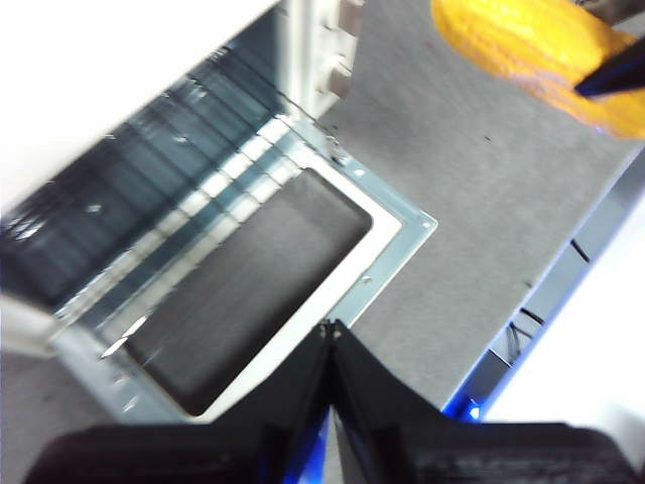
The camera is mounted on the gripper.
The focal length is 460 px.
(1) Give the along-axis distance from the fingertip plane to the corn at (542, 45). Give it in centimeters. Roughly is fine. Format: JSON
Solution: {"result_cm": 10}
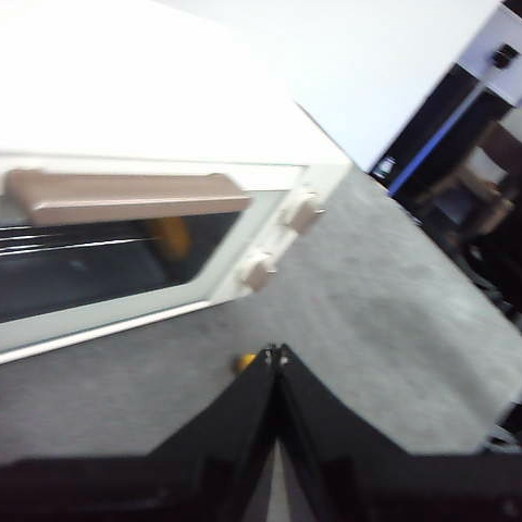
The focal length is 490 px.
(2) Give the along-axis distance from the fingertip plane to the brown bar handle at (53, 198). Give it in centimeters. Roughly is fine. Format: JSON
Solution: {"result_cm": 9}
